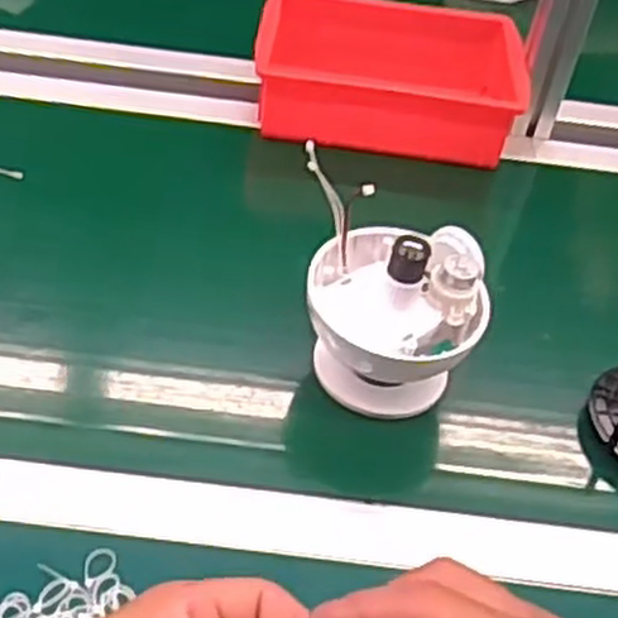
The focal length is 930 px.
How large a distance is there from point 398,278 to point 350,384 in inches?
3.60

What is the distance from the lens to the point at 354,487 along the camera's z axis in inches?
27.01

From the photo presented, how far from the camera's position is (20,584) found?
50.3cm

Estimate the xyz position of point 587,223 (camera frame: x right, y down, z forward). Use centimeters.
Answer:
(56.4, -17.5, 190.3)

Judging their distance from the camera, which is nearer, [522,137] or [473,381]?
[522,137]

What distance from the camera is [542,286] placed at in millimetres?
2045

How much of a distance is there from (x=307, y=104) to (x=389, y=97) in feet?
0.236

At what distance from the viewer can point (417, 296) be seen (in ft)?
1.962

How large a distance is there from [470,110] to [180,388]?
36.9 centimetres

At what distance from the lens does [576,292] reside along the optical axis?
1.991 meters

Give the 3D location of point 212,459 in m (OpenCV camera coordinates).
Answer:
(-0.071, 0.111, 0.686)

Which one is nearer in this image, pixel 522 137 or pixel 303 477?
pixel 303 477

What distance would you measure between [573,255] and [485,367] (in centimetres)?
33.0

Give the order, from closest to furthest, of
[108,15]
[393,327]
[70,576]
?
[70,576] → [393,327] → [108,15]

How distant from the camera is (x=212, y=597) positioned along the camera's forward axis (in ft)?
1.245

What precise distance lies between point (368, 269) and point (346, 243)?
0.079ft

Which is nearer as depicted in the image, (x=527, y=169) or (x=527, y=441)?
(x=527, y=441)

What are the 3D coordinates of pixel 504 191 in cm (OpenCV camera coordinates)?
(19.5, -11.7, 93.2)

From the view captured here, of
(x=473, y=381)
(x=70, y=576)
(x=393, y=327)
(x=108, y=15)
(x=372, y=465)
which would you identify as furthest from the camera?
(x=473, y=381)

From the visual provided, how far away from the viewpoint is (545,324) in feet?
6.769

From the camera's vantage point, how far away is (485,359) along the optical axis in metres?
2.115

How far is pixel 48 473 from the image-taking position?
0.582 metres

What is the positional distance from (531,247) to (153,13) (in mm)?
1071
